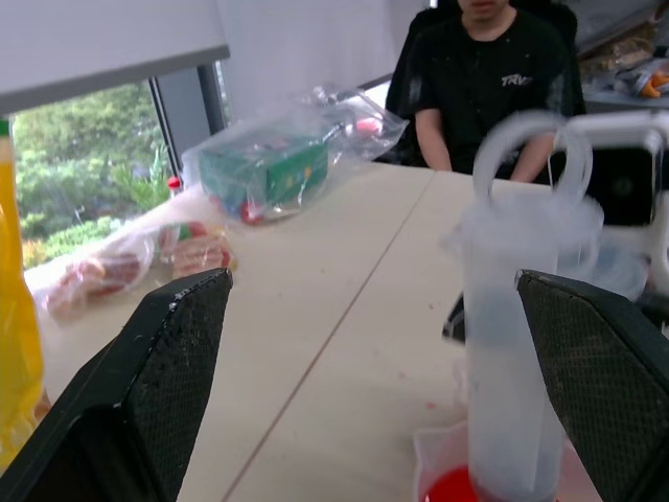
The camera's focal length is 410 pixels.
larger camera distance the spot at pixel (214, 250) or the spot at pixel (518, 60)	The spot at pixel (518, 60).
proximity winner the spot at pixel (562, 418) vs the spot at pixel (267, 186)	The spot at pixel (562, 418).
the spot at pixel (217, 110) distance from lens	111.4 centimetres.
